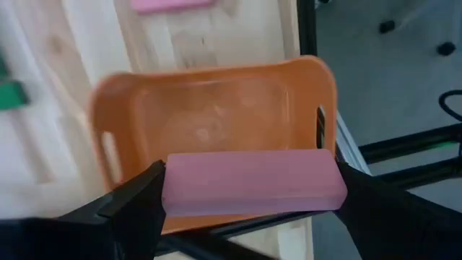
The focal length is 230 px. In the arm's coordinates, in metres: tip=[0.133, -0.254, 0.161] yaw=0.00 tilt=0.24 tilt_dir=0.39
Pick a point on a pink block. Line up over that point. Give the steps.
Pink block: pixel (249, 180)
Going straight down, the gripper lands at: (254, 172)
Error right in the image ≈ -0.007 m
Error up in the image ≈ 0.003 m
Image right, in the arm's axes = (cos(yaw), sin(yaw)) = (cos(0.00), sin(0.00)) = (1.000, 0.000)
Image up, in the arm's axes = (-sin(yaw), cos(yaw)) = (0.000, 1.000)
Move = error right × image right + error up × image up = -0.007 × (1.000, 0.000) + 0.003 × (0.000, 1.000) = (-0.007, 0.003) m
Goal = tip + move = (0.133, -0.254) + (-0.007, 0.003) = (0.126, -0.251) m
Length of the move = √((-0.007)² + 0.003²) = 0.008 m
Lined up before the move (within 0.02 m)? 0.008 < 0.02, so yes
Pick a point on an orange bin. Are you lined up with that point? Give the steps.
Orange bin: pixel (216, 115)
Going straight down, the gripper lands at: (254, 172)
Error right in the image ≈ 0.007 m, after correcting for the viewing angle (in raw pixels, the point is left of the landing spot)
Error up in the image ≈ -0.003 m
Image right, in the arm's axes = (cos(yaw), sin(yaw)) = (cos(0.00), sin(0.00)) = (1.000, 0.000)
Image up, in the arm's axes = (-sin(yaw), cos(yaw)) = (0.000, 1.000)
Move = error right × image right + error up × image up = 0.007 × (1.000, 0.000) + (-0.003) × (0.000, 1.000) = (0.007, -0.003) m
Goal = tip + move = (0.133, -0.254) + (0.007, -0.003) = (0.140, -0.257) m
Length of the move = √(0.007² + (-0.003)²) = 0.008 m
Lined up (within 0.02 m)? 0.008 < 0.02, so yes
